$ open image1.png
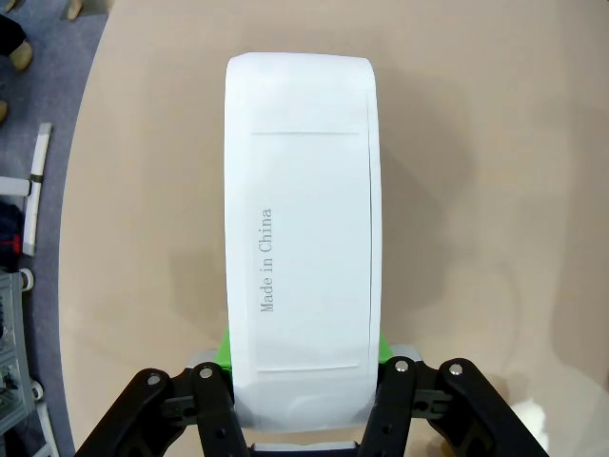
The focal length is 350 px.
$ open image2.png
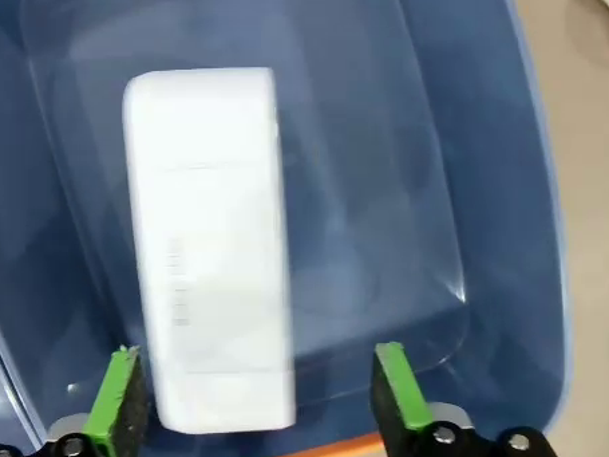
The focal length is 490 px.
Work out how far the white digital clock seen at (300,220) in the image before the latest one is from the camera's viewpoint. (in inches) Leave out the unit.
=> 4.0
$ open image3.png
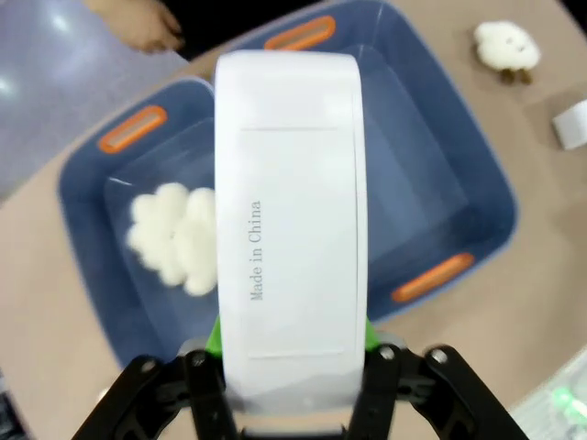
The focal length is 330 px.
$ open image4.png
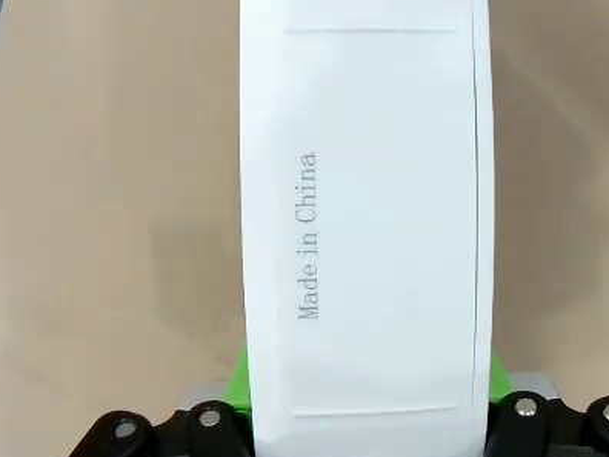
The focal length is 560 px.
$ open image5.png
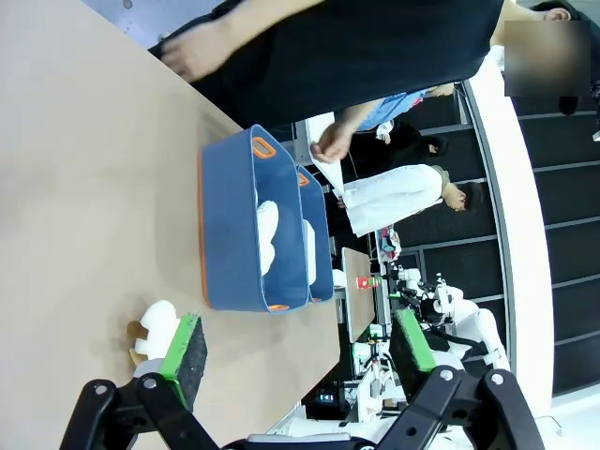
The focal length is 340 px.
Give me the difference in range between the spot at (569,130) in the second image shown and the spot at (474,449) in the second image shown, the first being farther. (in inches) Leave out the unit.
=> 5.6
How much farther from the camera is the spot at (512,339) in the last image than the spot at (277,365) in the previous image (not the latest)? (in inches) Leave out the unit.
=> 150.0
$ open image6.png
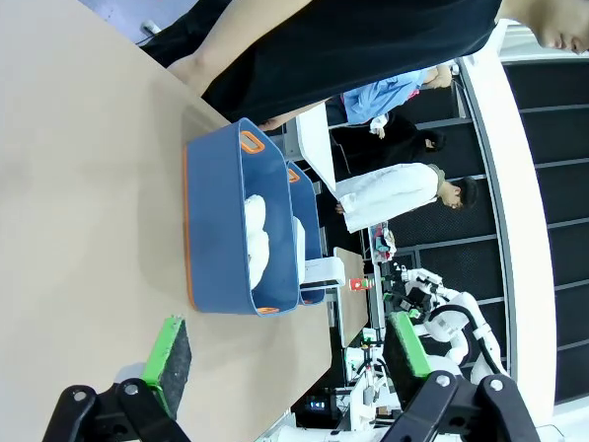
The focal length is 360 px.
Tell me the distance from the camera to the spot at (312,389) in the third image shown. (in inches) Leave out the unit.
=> 4.2
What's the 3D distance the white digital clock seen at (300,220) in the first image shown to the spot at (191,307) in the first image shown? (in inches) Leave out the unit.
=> 4.2
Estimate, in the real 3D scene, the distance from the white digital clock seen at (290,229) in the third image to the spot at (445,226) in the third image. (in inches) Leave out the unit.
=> 11.8
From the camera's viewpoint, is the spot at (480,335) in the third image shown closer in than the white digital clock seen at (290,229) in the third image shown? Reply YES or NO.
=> NO
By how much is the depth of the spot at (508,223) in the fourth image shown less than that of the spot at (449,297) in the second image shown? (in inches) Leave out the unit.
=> 3.2
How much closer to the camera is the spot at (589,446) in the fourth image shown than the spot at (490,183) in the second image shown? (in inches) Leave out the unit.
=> 3.9
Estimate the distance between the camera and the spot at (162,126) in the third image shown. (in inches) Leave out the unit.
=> 13.6
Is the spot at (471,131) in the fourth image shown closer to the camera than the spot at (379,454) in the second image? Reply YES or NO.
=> YES
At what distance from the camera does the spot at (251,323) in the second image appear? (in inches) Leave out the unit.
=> 6.6
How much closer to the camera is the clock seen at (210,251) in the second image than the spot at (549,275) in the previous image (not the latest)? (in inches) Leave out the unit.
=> 139.5
